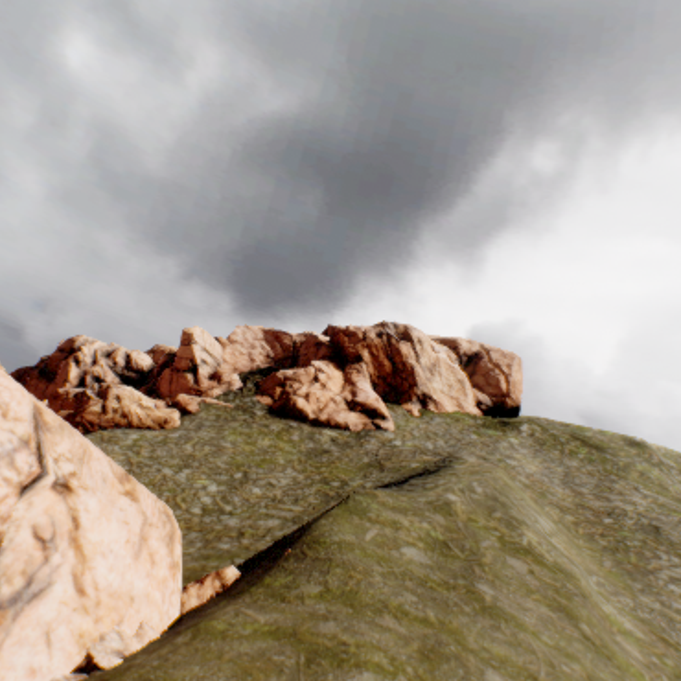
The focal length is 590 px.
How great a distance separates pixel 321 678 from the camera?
12.6 m

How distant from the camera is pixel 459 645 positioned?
603 inches

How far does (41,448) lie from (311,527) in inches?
457

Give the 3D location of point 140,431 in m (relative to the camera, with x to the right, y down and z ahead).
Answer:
(-16.65, 7.81, 48.62)

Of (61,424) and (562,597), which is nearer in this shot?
(61,424)

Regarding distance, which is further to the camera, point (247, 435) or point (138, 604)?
point (247, 435)

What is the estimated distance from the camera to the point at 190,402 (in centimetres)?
5731

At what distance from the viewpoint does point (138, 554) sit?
56.1ft

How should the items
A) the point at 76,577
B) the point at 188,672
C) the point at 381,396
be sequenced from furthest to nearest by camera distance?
the point at 381,396 > the point at 76,577 > the point at 188,672

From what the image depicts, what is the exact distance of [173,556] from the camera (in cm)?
1954

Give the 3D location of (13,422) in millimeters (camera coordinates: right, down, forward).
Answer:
(-6645, 1718, 11804)

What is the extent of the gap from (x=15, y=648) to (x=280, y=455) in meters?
36.5

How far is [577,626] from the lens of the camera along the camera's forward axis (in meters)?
19.9

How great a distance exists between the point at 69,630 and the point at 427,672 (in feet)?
27.3

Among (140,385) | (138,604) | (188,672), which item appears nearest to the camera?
(188,672)

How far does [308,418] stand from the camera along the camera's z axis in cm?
5818

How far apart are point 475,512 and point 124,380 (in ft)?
186

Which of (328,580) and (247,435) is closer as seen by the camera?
(328,580)

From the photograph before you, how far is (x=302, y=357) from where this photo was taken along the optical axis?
69.6 metres

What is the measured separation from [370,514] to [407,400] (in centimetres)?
4280

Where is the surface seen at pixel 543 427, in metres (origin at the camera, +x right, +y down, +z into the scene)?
(22.87, 10.14, 66.87)

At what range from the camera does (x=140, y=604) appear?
16.4 metres

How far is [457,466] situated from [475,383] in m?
32.4
